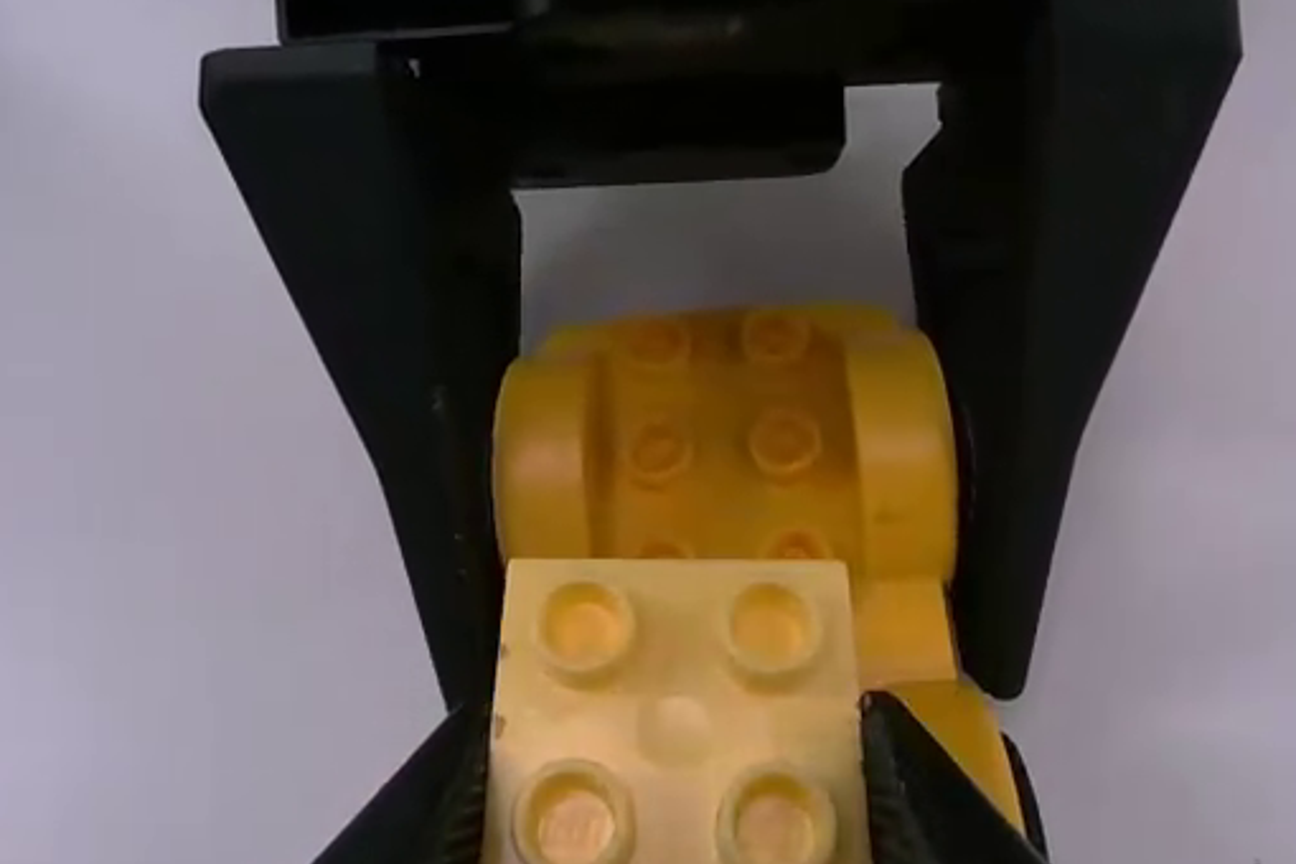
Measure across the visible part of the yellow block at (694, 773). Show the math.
Actual size ≈ 3.1 cm
Edge pixels: (491, 773), (860, 773)
Apparent size = 860 - 491 = 369 px
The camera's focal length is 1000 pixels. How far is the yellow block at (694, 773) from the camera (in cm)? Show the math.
Distance from the camera = focal length · actual size / apparent size = 1000 · 3.1 / 369 = 8.4 cm
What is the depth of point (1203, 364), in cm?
15.4
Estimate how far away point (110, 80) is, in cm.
21.1
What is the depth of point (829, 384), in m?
0.129
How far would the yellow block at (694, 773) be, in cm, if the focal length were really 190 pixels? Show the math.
Distance from the camera = focal length · actual size / apparent size = 190 · 3.1 / 369 = 1.6 cm
